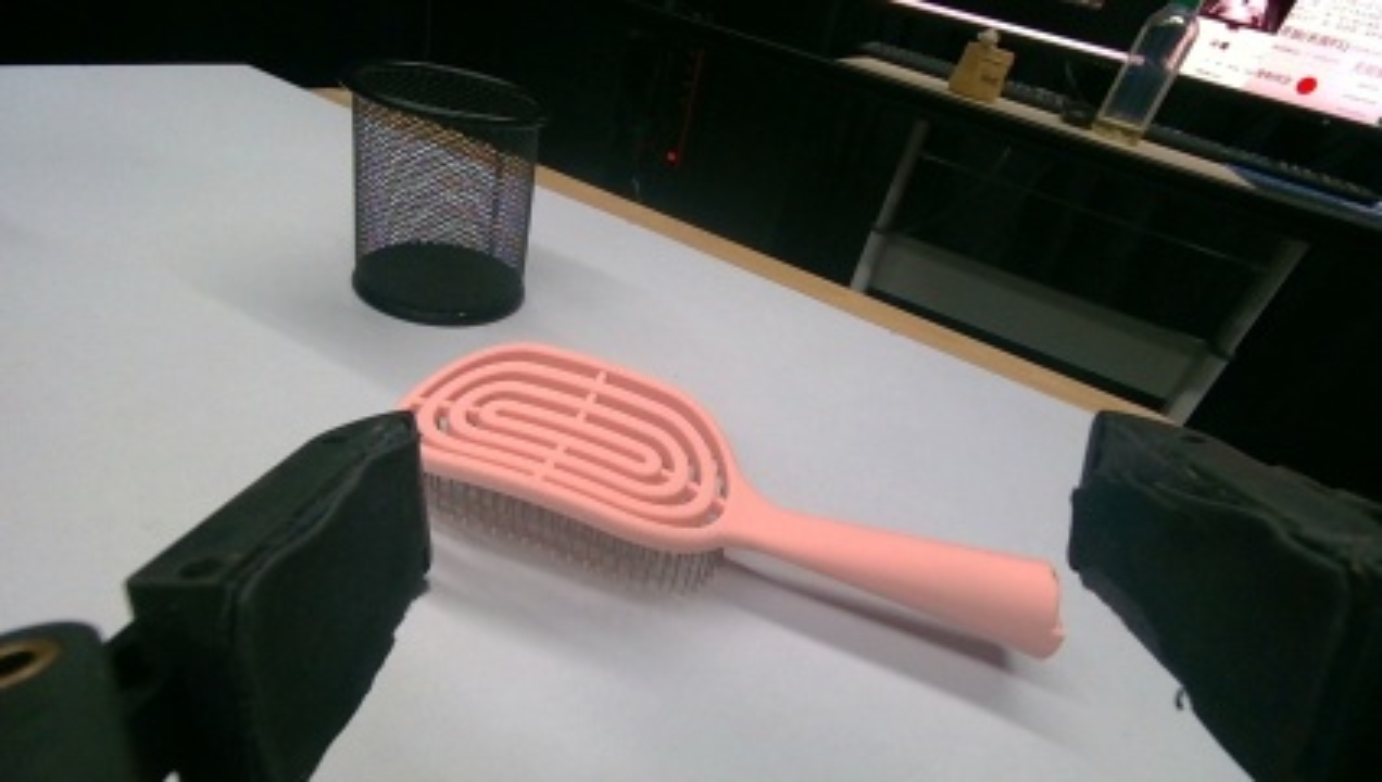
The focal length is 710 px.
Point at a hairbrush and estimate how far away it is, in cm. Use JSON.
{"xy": [578, 461], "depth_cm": 21.6}
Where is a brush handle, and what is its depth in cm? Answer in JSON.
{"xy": [985, 591], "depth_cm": 21.3}
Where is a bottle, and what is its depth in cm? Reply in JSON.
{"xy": [1165, 40], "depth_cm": 107.7}
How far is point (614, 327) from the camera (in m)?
0.37
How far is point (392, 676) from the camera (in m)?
0.18
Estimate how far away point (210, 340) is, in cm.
28.3
